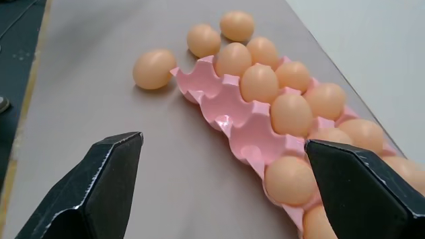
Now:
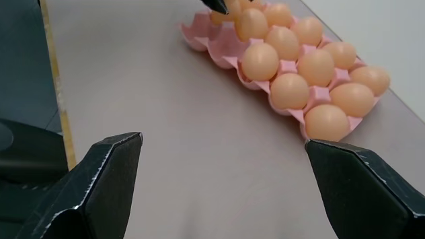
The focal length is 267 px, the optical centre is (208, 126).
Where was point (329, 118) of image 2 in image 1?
hidden
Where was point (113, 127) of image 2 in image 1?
hidden
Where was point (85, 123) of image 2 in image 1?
[29, 179]
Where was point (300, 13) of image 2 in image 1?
[323, 72]
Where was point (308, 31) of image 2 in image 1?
[328, 100]
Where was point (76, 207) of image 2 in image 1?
on the gripper
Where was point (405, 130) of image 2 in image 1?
out of view
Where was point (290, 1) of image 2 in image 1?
[314, 56]
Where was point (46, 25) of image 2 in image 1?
[33, 51]
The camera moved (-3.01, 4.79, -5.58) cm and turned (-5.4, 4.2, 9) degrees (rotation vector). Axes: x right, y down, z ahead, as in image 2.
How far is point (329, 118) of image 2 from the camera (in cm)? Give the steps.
In image 1: hidden, so can't triangulate
Depth by eye ≈ 24.4 cm
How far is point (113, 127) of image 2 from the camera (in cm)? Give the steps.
In image 1: hidden, so can't triangulate
Depth by eye ≈ 25.5 cm
